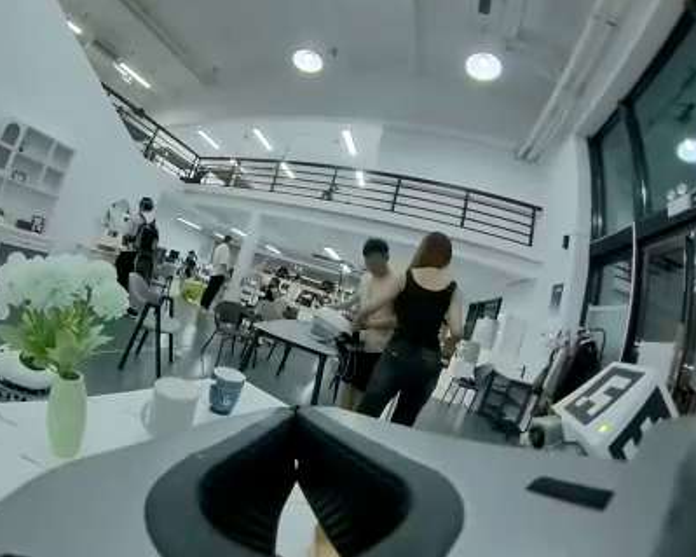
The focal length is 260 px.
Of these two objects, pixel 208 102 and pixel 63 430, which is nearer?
pixel 63 430

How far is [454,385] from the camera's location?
4.273 meters

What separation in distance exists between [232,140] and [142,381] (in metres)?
5.370

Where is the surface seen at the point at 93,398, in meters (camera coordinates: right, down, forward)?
(-0.469, 0.235, 0.323)

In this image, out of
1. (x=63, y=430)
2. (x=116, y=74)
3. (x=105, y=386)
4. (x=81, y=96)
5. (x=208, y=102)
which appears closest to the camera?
(x=63, y=430)

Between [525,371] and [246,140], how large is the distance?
6.756 metres

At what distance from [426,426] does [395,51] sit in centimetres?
578.6

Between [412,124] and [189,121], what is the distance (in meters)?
4.777

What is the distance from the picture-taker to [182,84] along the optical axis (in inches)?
167.64

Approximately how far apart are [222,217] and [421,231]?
4.031 meters

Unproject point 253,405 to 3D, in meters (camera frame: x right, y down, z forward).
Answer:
(-0.232, 0.332, 0.604)

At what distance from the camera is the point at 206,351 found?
2.679 metres

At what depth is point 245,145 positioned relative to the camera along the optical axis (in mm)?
5115

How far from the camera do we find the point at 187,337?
280.3cm

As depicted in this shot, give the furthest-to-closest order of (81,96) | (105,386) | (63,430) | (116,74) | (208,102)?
(208,102) > (116,74) > (81,96) > (105,386) > (63,430)

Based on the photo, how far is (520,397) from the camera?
3.565m

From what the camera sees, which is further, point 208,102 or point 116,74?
point 208,102

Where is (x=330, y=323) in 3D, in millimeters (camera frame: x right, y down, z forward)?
(-122, 330, 1896)

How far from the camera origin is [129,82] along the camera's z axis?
134.64 inches

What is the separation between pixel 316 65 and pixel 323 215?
8.710ft

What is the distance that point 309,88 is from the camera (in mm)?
4469

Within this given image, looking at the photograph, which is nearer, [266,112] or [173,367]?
[173,367]

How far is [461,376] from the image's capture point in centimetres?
420.7
